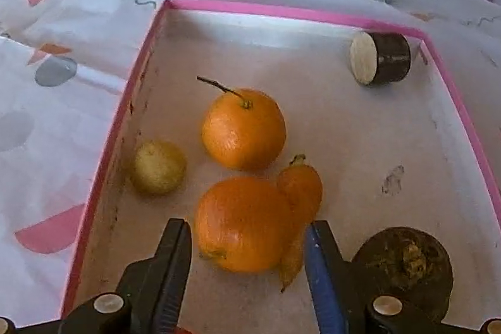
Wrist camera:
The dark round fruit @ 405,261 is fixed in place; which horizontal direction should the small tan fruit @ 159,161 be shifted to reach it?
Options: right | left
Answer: right
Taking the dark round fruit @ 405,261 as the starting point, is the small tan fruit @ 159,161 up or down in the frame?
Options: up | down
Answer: up
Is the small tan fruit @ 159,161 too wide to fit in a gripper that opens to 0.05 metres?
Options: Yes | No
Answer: No
